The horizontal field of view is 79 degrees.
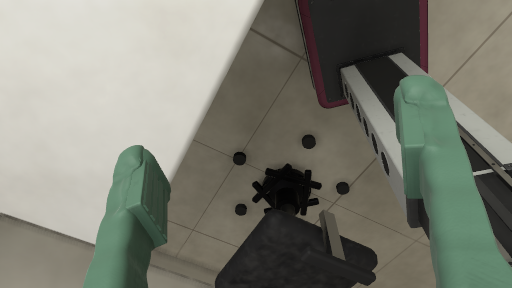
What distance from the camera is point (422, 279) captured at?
2081 millimetres

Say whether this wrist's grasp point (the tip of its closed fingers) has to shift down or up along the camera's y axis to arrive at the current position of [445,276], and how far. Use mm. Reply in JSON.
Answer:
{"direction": "down", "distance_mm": 27}

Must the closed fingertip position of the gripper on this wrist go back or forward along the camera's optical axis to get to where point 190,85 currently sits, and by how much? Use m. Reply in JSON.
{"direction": "forward", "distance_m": 0.439}

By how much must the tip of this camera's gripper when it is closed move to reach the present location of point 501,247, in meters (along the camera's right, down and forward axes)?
(0.315, 0.137, 0.275)

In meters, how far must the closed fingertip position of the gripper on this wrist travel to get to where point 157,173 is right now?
0.05

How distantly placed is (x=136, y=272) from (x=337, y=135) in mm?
1474

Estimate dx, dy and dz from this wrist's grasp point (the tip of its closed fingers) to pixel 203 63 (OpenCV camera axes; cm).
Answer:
(-9.9, -14.0, 41.6)

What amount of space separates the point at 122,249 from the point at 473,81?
1.60m

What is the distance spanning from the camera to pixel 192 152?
1583 mm

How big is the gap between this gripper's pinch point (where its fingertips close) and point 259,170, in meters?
1.50

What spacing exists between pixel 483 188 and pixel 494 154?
0.09 metres

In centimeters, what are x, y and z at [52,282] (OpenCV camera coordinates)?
(-104.5, 71.1, 161.1)

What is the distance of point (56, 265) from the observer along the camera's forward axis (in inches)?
66.12

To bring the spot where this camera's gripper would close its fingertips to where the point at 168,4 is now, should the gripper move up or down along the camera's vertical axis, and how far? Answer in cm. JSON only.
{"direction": "up", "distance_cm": 22.2}

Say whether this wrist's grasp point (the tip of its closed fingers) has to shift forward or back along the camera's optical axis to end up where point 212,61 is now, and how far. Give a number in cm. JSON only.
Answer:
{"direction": "forward", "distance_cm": 41.4}

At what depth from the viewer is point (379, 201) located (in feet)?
5.65

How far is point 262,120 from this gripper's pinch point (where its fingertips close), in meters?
1.34

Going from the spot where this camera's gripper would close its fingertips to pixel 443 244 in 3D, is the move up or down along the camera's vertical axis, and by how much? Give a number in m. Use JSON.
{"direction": "down", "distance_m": 0.022}

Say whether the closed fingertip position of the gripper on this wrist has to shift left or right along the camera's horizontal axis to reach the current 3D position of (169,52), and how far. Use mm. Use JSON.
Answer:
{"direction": "left", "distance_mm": 156}

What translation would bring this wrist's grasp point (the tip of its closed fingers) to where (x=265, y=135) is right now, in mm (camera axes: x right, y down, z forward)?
(40, -40, 1380)
